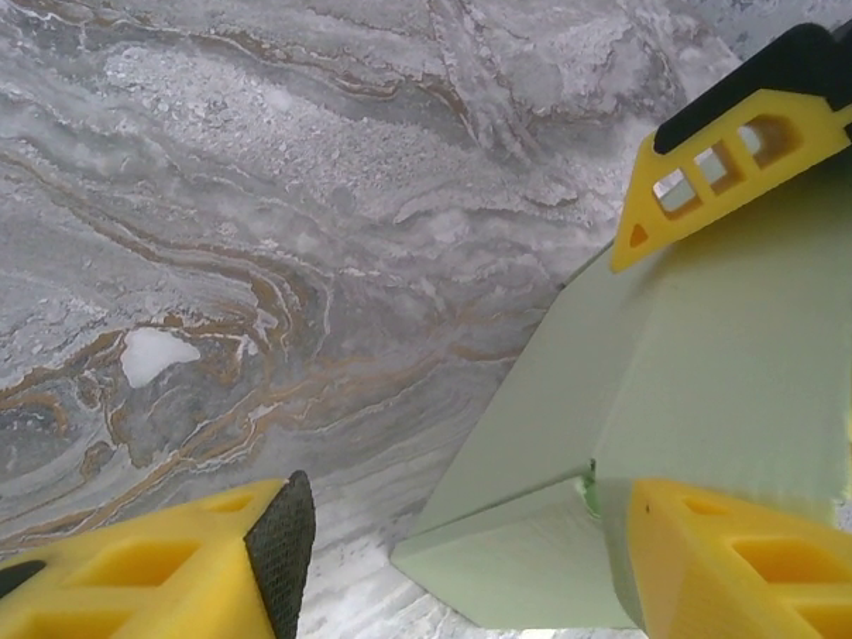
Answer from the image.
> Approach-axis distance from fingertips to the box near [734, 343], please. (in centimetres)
Close to 2.9 cm.
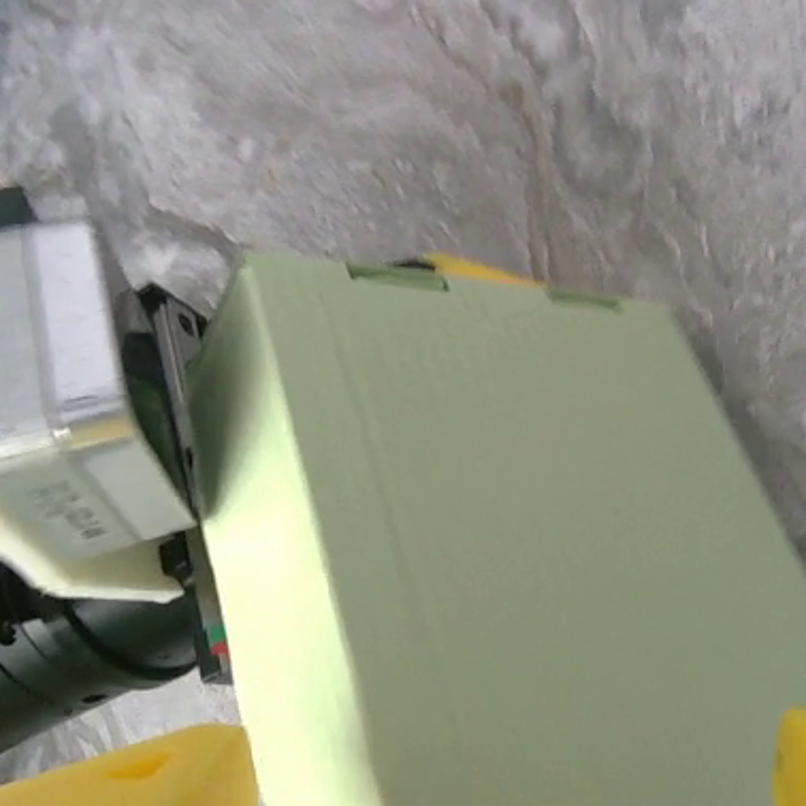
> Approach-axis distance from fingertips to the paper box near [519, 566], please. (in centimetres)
Close to 3.3 cm.
